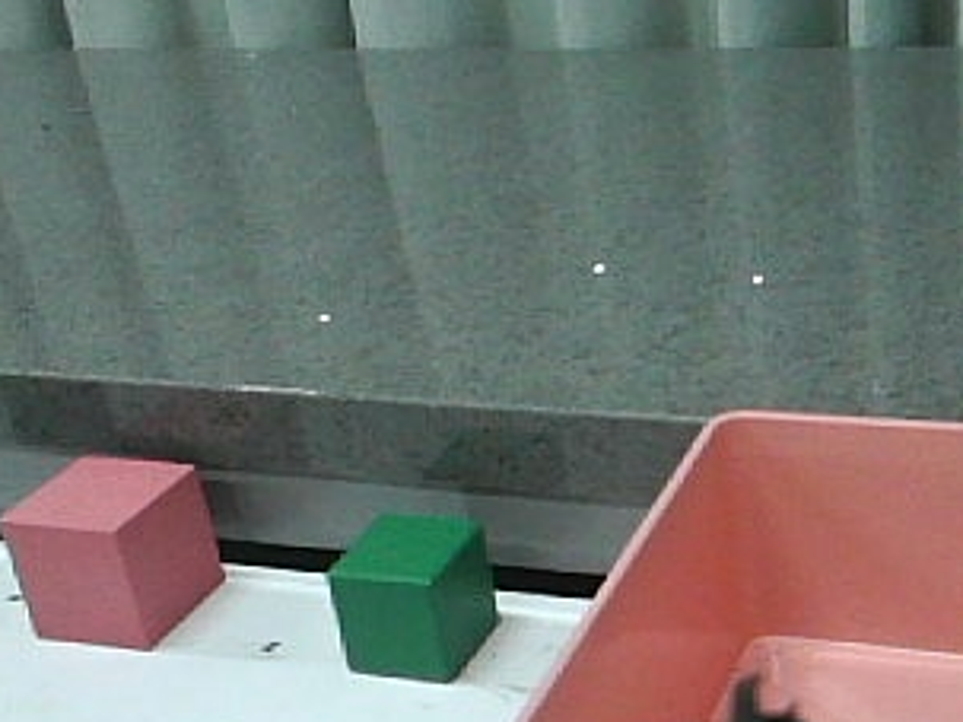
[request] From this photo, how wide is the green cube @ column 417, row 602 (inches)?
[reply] approx. 2.6 inches
